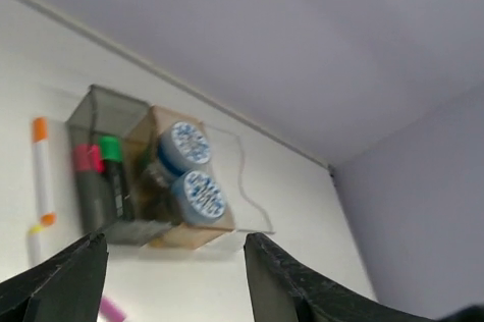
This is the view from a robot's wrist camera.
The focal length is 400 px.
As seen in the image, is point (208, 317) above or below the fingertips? Below.
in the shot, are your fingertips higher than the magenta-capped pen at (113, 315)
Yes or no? Yes.
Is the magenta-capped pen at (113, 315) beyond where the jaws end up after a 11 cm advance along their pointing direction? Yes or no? No.
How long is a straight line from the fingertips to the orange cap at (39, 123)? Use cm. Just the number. 33
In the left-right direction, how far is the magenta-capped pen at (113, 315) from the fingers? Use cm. left 7
